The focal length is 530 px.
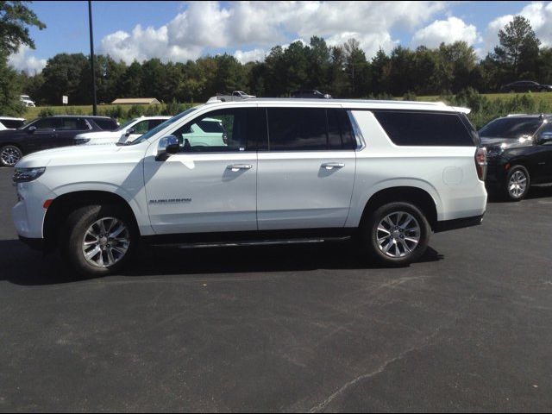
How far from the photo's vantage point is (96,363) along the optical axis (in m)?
3.87

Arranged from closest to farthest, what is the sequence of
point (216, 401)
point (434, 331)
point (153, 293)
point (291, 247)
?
point (216, 401) < point (434, 331) < point (153, 293) < point (291, 247)

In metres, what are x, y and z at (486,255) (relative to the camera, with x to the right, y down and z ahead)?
(2.74, 0.64, 6.90)

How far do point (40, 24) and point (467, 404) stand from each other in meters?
46.0

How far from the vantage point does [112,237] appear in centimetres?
586

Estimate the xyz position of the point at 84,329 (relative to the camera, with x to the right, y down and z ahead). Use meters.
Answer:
(-1.62, 1.04, 4.49)

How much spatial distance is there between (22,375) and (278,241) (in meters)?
3.09

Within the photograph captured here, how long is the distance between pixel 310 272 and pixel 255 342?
6.65 feet

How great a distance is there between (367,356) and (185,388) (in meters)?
1.38

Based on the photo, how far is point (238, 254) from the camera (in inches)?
275

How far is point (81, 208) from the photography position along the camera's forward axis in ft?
18.9

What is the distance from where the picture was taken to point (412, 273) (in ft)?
20.1

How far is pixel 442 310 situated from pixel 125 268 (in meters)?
3.52

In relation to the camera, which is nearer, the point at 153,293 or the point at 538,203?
the point at 153,293

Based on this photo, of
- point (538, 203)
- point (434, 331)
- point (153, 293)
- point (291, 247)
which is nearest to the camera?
point (434, 331)

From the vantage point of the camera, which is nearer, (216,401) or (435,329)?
(216,401)

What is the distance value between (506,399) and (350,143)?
11.3 ft

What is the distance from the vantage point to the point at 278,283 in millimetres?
5734

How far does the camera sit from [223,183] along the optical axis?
5809mm

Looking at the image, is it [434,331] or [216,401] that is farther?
[434,331]

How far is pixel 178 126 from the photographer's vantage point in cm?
589

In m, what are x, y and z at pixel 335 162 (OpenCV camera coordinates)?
(0.67, -0.51, 6.01)

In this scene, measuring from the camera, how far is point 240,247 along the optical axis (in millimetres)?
7332
